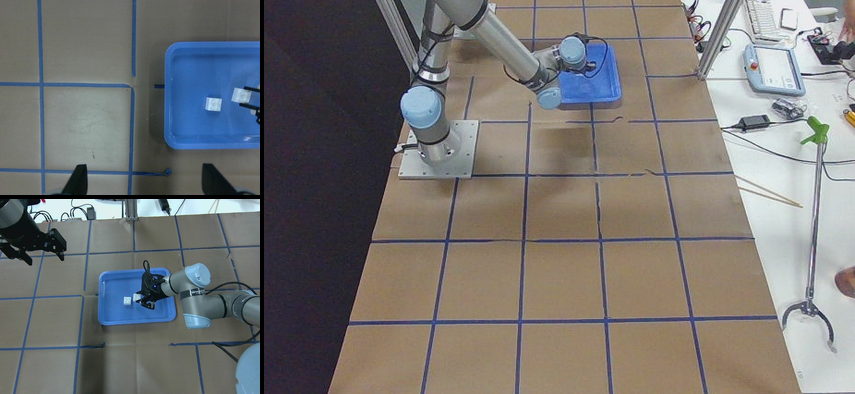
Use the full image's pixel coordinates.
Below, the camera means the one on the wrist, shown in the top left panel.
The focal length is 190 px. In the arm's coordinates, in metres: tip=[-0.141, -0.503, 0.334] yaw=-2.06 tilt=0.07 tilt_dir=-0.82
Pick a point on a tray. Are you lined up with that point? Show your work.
Tray: at (190, 134)
Going straight down, the gripper lands at: (134, 113)
Offset right in the image ~ 0.153 m
Offset up in the image ~ -0.059 m
Image right, in the arm's axes = (cos(yaw), sin(yaw)) = (cos(-2.06), sin(-2.06)) = (-0.470, -0.883)
Image up, in the arm's axes = (-sin(yaw), cos(yaw)) = (0.883, -0.470)
Move = offset right * image right + offset up * image up = 0.153 * (-0.470, -0.883) + (-0.059) * (0.883, -0.470) = (-0.124, -0.107) m
New position = tip + move = (-0.141, -0.503) + (-0.124, -0.107) = (-0.265, -0.610) m
Distance to move = sqrt((-0.124)**2 + (-0.107)**2) = 0.164 m
Lined up (within 0.02 m)? 0.164 >= 0.02, so no
